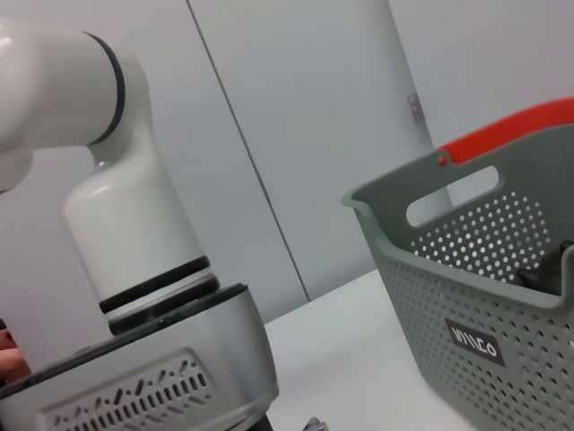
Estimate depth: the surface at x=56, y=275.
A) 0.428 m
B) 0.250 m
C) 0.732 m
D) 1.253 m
C
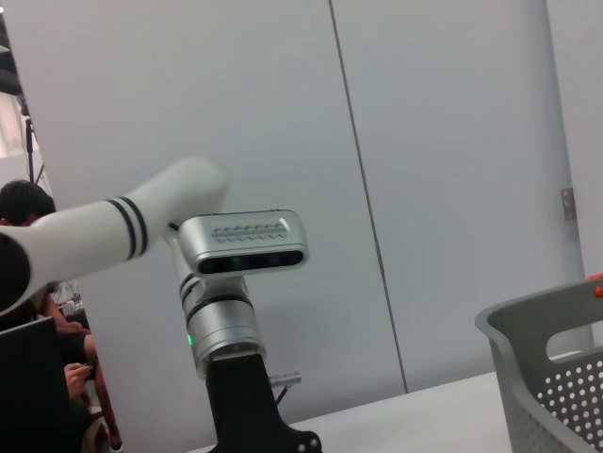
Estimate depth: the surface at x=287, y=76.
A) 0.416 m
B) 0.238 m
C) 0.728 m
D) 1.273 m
C
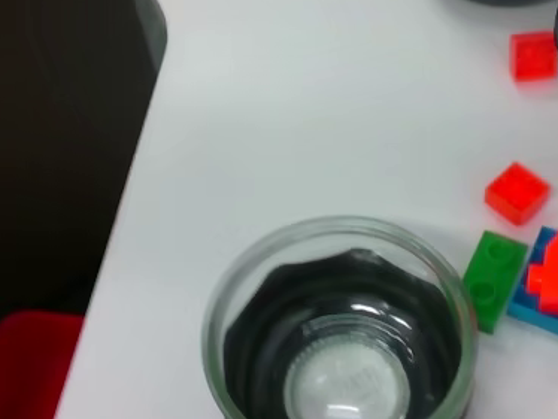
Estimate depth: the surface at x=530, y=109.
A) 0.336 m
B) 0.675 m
A
